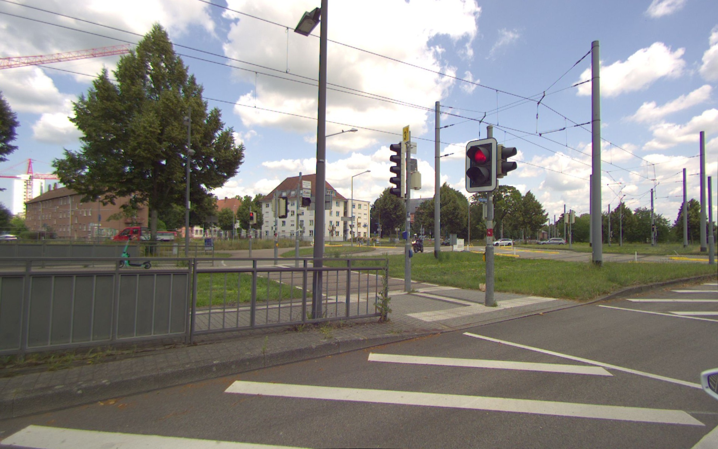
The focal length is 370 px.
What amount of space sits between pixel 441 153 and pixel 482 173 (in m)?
14.2

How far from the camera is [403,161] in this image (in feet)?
30.9

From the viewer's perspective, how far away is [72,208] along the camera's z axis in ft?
245

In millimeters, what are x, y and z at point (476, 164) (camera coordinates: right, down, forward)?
(2212, -1148, 7060)

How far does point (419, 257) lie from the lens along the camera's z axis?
20006 mm

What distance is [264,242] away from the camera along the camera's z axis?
41627 mm

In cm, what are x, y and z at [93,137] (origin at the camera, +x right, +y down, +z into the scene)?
(-1592, -510, 2184)

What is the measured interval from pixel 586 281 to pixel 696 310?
7.66 feet

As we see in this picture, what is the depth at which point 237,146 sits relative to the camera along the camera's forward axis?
25796 mm

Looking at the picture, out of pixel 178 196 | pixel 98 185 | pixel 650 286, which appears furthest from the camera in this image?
pixel 178 196

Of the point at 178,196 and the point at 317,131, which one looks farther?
the point at 178,196

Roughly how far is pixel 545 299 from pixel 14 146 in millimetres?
29035

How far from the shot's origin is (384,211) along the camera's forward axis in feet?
255

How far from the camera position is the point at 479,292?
342 inches

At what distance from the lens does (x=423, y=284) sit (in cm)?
1021

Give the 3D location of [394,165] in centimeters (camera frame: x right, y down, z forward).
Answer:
(82, -150, 934)

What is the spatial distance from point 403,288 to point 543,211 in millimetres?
79329

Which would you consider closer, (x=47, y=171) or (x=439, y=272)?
(x=439, y=272)

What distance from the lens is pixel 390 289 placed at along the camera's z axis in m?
9.08

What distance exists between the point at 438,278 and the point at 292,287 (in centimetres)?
456

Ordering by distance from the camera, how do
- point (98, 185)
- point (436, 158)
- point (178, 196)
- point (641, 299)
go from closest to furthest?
point (641, 299) < point (436, 158) < point (98, 185) < point (178, 196)

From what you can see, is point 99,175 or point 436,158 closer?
point 436,158

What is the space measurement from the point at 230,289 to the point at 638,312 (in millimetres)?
8444
